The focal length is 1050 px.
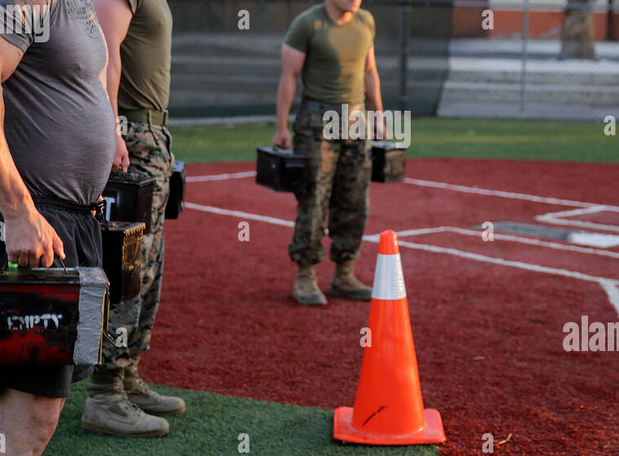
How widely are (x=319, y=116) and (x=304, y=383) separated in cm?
220

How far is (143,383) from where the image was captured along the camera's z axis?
17.6 feet

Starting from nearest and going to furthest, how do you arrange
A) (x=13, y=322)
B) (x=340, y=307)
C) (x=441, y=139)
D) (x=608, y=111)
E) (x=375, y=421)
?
(x=13, y=322) → (x=375, y=421) → (x=340, y=307) → (x=441, y=139) → (x=608, y=111)

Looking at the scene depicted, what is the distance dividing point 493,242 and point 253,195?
301 centimetres

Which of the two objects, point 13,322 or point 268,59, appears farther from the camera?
point 268,59

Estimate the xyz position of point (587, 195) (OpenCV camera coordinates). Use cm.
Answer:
(299, -34, 1121)

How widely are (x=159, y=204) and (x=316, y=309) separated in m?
2.32

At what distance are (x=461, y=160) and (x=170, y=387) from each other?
863 centimetres

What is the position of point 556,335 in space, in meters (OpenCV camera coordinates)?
(1.54, 0.67, 6.55)

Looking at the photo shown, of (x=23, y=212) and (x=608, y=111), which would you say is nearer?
(x=23, y=212)

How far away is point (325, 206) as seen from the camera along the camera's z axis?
7.39 m

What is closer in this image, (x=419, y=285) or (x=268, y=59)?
(x=419, y=285)

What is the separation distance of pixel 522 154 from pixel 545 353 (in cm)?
838

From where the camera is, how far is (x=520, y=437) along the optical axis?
4927mm

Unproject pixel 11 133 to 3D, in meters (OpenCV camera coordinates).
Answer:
(-0.91, -0.29, 3.26)

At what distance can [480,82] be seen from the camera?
21.8m

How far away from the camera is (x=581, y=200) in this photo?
10.9m

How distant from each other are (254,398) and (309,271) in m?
1.98

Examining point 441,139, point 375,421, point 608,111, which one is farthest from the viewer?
point 608,111

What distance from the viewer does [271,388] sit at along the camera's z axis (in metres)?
5.60

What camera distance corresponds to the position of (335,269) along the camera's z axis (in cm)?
767

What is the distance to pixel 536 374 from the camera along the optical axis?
5816 millimetres

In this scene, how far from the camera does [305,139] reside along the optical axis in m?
7.23
